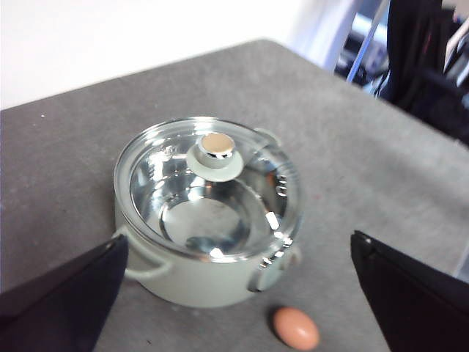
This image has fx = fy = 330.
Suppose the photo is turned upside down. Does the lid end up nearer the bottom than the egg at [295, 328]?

yes

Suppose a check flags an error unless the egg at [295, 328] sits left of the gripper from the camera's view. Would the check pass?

no

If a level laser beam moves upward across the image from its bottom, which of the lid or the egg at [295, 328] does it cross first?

the egg

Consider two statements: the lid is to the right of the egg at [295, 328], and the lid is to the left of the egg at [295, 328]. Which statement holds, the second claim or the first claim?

the second claim

